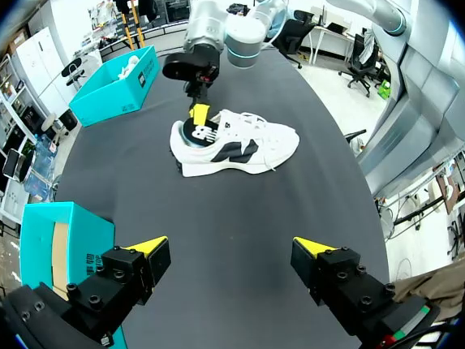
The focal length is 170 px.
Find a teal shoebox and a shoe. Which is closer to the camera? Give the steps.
Teal shoebox: pixel (105, 97), depth: about 42.6 cm
Shoe: pixel (250, 144), depth: about 33.9 cm
Compare the depths: 33.9 < 42.6
Closer to the camera: shoe
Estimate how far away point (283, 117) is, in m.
0.477
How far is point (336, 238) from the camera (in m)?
0.305
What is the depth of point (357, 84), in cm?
213.4
